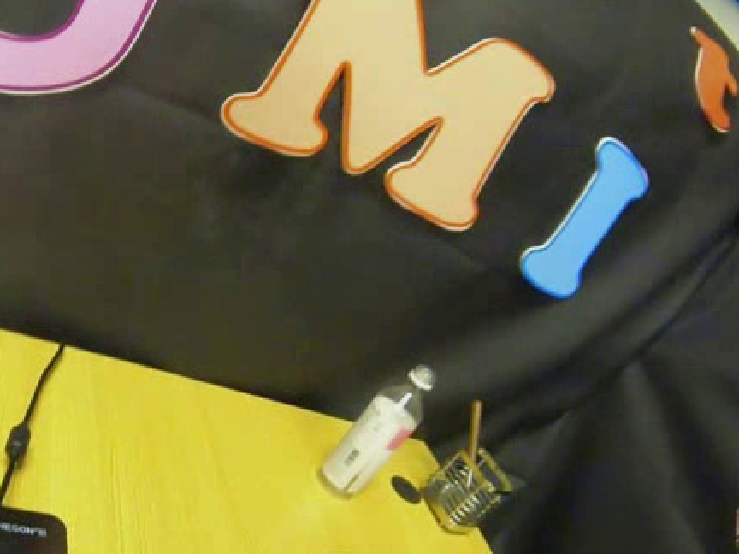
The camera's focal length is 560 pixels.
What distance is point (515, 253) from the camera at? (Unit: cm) Roughly 74.3 centimetres.
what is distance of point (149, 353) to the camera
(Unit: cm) Approximately 60.8 centimetres.
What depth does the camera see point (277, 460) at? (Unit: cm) Maybe 58.4 centimetres.
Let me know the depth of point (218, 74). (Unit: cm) About 51.1 centimetres.
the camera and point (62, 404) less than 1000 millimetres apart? Yep
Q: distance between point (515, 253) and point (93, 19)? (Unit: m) 0.580 metres or so.
